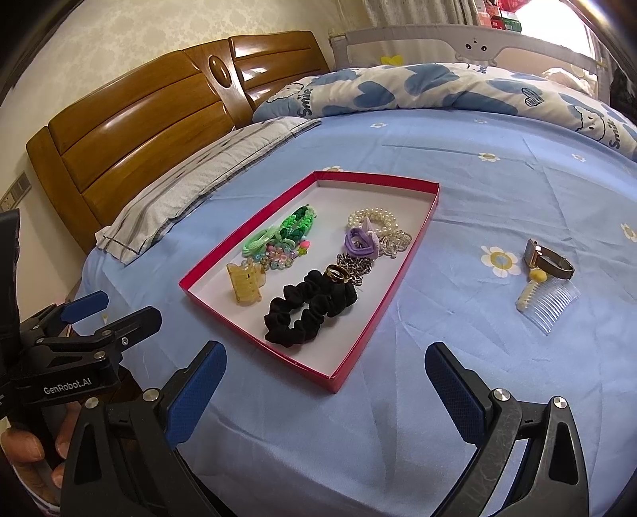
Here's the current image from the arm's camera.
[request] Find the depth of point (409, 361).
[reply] Close to 16.2 cm.
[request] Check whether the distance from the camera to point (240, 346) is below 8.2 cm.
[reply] no
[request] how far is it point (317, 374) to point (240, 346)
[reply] About 9.1 cm.
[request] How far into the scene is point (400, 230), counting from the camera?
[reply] Close to 26.2 cm.
